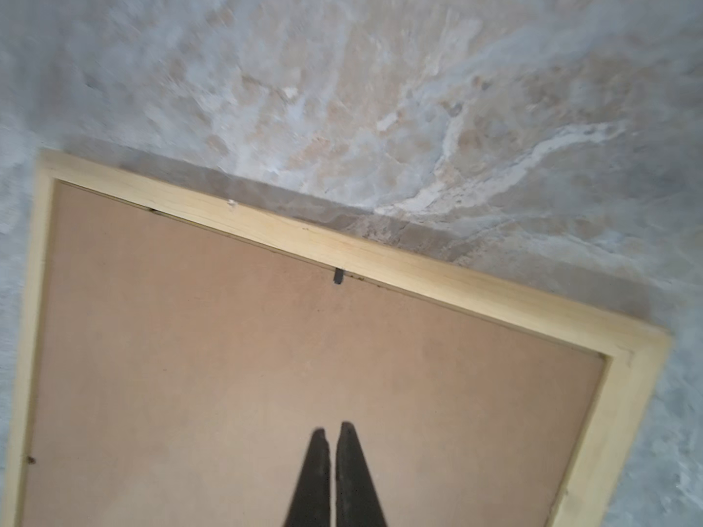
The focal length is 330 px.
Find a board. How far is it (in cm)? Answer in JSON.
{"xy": [289, 358], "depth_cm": 17.8}
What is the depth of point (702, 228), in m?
0.129
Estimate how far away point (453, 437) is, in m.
0.160
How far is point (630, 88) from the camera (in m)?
0.132
